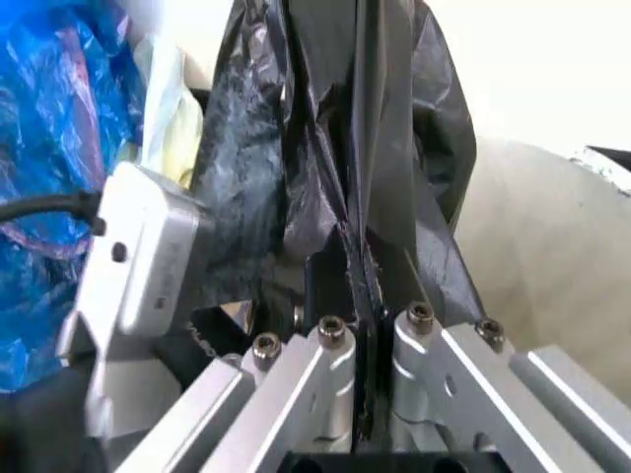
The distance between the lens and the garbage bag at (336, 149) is 0.130 m.
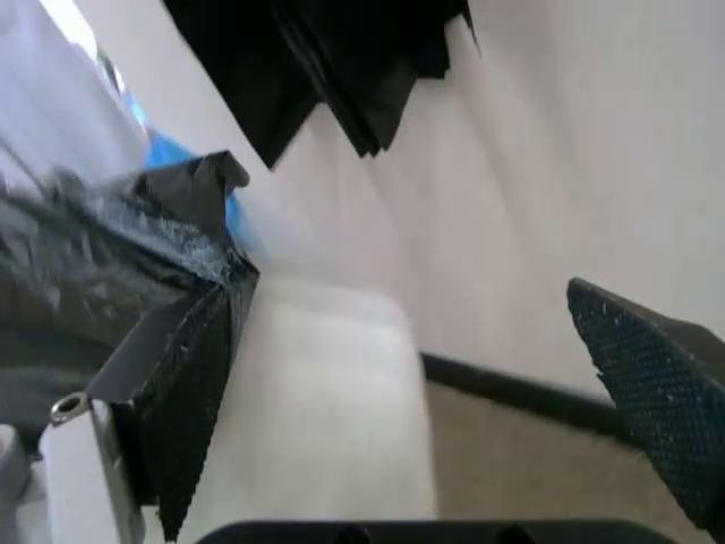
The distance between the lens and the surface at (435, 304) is 0.517 m.
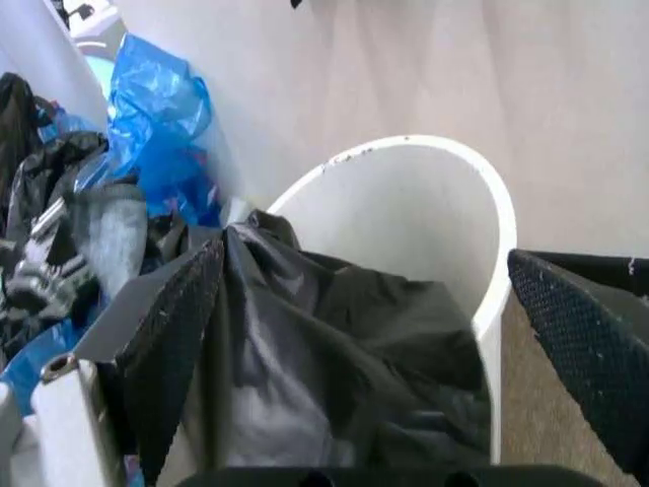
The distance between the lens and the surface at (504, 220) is 0.234 m.
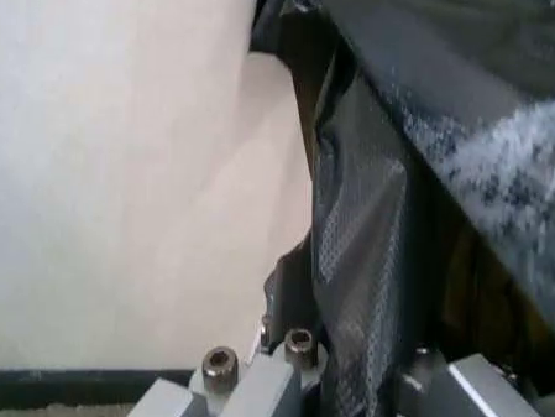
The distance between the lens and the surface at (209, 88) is 0.375 m.
